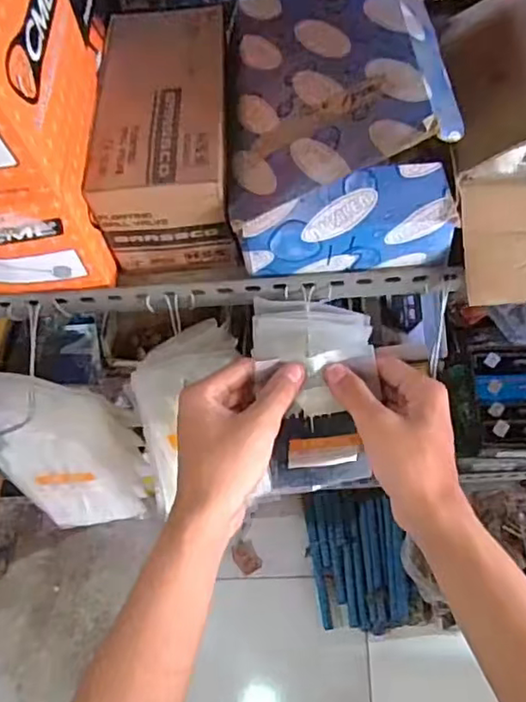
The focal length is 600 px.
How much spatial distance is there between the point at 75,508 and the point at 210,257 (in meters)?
0.32

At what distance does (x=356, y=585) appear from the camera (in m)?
1.35

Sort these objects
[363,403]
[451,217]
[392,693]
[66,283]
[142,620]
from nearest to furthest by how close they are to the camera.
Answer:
[142,620]
[363,403]
[451,217]
[66,283]
[392,693]

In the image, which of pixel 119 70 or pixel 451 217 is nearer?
pixel 451 217

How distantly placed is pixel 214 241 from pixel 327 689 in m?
1.13

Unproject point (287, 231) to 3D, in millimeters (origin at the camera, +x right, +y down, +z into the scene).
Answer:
(20, -97, 487)

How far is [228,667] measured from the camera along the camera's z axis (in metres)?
1.33

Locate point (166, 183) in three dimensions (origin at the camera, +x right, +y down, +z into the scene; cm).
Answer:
(-7.5, -13.0, 47.1)

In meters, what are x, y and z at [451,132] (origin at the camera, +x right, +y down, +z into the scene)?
(0.134, -0.155, 0.417)

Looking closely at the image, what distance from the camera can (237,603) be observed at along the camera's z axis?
137.8 cm

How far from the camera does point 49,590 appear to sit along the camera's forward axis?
1.47 m

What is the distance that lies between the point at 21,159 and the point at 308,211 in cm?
20.9

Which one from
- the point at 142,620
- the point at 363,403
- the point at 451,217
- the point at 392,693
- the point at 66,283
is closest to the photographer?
the point at 142,620

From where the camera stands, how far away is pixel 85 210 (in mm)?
486

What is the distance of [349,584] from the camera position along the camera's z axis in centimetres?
135.8

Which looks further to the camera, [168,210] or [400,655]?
[400,655]

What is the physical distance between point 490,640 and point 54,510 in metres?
0.47

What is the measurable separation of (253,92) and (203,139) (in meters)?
0.07

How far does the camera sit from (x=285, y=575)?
1.40 m

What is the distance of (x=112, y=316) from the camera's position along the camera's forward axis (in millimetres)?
993

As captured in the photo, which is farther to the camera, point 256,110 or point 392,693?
point 392,693

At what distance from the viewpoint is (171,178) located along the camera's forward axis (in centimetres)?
47.2

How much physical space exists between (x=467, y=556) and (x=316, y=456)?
0.504 ft
